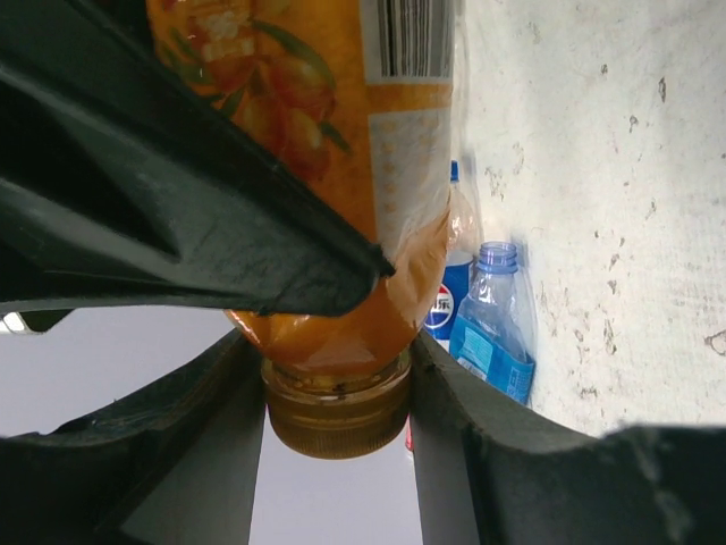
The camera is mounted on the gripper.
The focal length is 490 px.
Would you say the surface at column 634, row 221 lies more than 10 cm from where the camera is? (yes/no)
Yes.

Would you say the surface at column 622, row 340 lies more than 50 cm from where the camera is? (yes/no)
No.

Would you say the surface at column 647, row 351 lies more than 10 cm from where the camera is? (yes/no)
Yes.

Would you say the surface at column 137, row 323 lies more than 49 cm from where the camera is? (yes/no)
Yes.

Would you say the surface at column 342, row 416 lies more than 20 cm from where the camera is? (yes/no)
No.

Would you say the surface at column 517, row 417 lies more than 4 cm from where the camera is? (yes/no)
Yes.

